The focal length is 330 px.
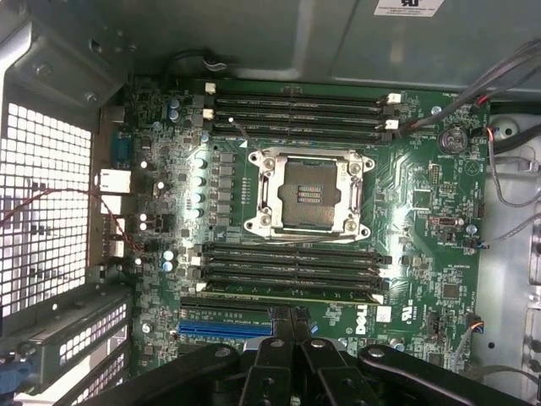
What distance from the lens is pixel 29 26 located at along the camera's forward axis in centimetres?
14.4

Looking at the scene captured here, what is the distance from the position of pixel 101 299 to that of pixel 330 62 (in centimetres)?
24.3

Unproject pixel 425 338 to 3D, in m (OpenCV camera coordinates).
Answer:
(0.130, 0.109, 0.274)

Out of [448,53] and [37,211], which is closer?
[37,211]

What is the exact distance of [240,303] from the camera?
10.69 inches

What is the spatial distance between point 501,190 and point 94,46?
0.32 metres

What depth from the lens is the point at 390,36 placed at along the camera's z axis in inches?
7.78

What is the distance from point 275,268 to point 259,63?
0.536 feet

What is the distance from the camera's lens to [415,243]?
273mm

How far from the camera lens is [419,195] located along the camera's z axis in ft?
0.90

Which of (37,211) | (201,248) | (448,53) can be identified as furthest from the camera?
(201,248)

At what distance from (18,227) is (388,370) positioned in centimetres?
19.4

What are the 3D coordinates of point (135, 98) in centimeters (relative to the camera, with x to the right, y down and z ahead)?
(-11.3, -9.2, 27.9)

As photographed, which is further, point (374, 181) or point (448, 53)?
point (374, 181)

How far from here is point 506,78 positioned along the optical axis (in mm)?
228

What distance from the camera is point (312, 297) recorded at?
249 millimetres

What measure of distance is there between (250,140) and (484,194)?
19.9 cm

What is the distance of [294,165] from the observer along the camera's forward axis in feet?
0.90

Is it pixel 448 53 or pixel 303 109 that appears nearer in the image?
pixel 448 53

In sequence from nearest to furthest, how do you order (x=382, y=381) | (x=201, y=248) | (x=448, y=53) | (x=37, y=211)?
(x=382, y=381) < (x=37, y=211) < (x=448, y=53) < (x=201, y=248)

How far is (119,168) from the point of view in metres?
0.27

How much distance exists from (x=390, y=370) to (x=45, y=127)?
0.711 ft

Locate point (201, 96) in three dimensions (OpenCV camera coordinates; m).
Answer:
(-0.056, -0.091, 0.273)
